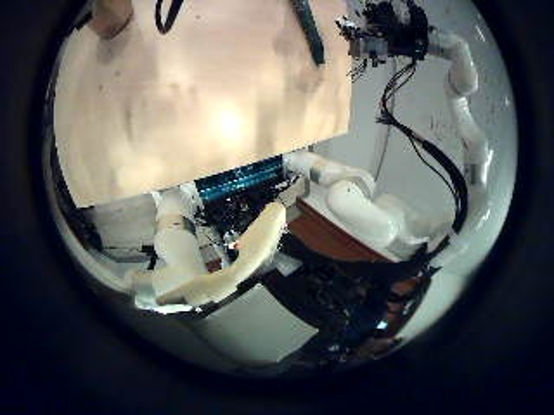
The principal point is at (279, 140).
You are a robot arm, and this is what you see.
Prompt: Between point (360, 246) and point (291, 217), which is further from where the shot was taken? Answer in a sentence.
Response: From the camera's viewpoint, the farther of point (291, 217) and point (360, 246) is point (291, 217).

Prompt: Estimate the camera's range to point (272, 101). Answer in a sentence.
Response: By my estimate, point (272, 101) is 36.5 centimeters from the camera.

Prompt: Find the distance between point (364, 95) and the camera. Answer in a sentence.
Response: The distance from the camera to point (364, 95) comes out to 93.7 centimeters.

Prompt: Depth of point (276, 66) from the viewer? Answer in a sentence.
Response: Looking through the camera, point (276, 66) is about 34.0 centimeters away.

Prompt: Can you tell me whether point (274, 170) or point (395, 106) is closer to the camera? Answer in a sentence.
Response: Weighing point (274, 170) against point (395, 106) for camera distance, the nearer is point (274, 170).

